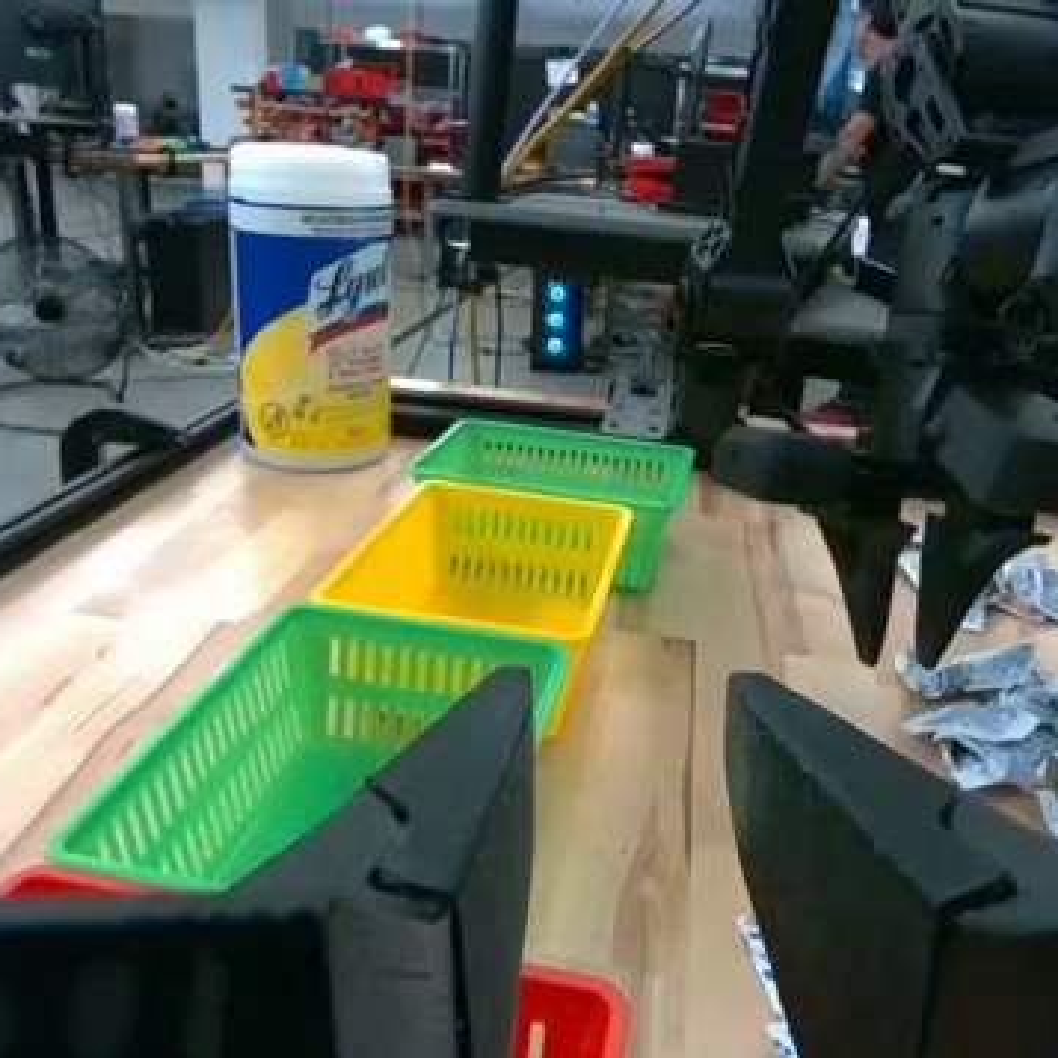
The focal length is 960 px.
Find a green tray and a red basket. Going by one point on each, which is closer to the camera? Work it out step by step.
Green tray: pixel (336, 686), depth ~ 38.1 cm
Red basket: pixel (573, 1009), depth ~ 21.5 cm
Comparison: 21.5 < 38.1
Closer: red basket
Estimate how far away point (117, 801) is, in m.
0.271
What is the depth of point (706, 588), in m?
0.555
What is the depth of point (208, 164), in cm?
353.2
